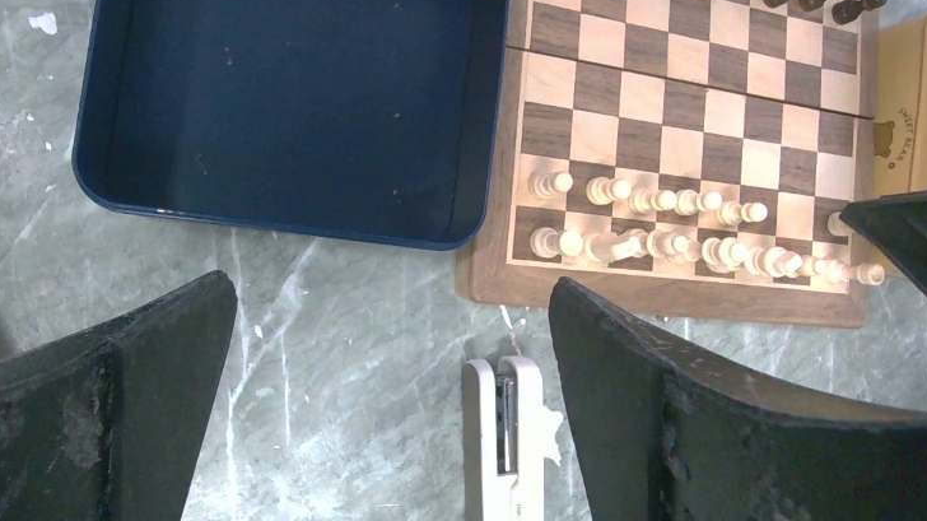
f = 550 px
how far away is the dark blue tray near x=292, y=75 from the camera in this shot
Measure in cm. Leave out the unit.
30.2
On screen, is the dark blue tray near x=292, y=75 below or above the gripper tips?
above
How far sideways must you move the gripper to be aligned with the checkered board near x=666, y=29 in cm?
right 16.1
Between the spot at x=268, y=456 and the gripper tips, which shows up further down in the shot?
the spot at x=268, y=456
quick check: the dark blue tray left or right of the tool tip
left
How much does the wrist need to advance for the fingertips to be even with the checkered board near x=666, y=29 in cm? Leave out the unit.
22.4
